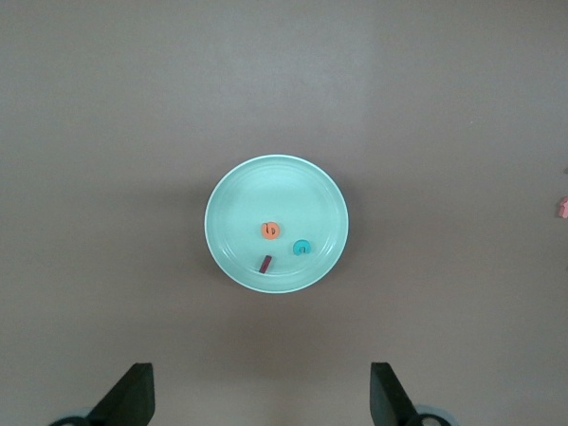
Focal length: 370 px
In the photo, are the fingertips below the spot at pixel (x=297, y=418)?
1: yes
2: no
2
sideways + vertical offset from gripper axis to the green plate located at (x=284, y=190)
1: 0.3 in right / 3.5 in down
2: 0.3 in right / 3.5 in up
2
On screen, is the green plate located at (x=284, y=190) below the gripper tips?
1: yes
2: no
2
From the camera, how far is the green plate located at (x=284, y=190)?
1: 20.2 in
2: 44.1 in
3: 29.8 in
1
